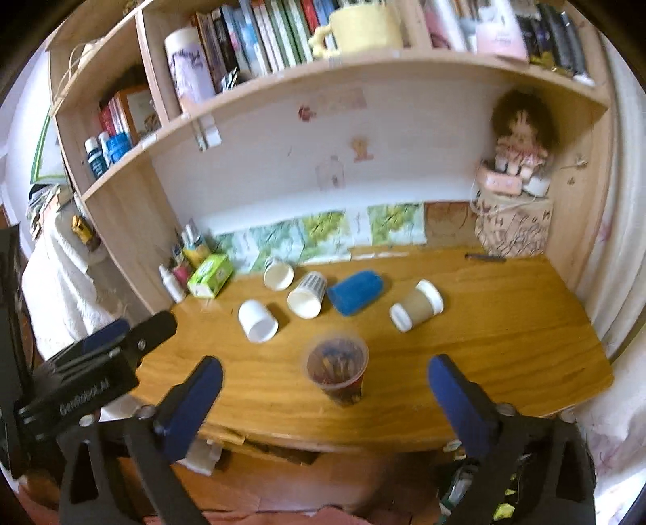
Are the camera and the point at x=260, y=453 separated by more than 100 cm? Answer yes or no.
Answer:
No
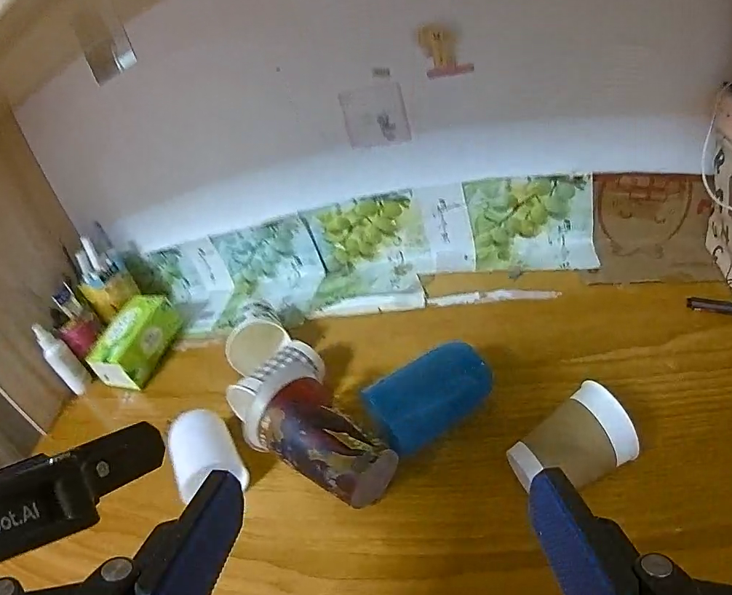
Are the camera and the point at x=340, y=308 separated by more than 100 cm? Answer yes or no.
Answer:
No
